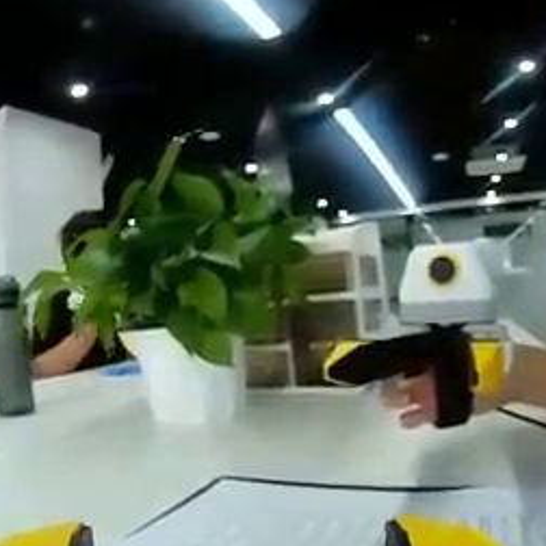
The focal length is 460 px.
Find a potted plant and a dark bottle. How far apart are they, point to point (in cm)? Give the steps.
Potted plant: at (185, 278), depth: about 49.5 cm
Dark bottle: at (7, 339), depth: about 69.1 cm
Gap in the image plane: about 32.8 cm
Depth gap = 69.1 - 49.5 = 19.6 cm
Distance = sqrt(gap in the image plane^2 + depth gap^2) = sqrt(32.8^2 + 19.6^2) = 38.2 cm
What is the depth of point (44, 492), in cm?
35.9
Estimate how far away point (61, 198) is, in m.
3.389
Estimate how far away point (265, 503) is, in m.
0.311
